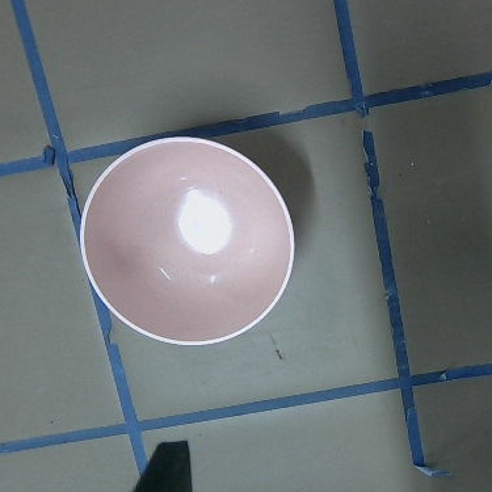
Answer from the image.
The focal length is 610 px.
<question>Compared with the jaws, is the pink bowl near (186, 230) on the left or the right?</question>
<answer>Left.</answer>
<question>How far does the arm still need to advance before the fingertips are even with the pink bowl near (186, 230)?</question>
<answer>32.7 centimeters.</answer>
